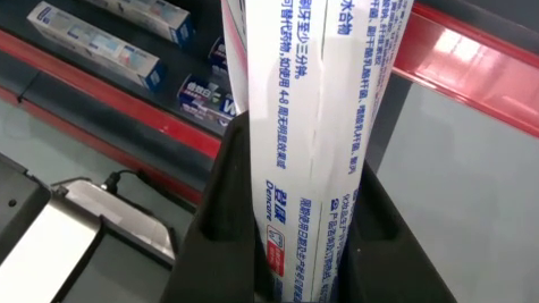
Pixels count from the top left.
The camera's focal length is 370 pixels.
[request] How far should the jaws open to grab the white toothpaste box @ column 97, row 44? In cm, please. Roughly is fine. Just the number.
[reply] 5
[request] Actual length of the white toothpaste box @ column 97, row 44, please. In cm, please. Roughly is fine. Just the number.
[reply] 24
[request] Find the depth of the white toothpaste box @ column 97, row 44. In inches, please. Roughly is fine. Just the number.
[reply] 24
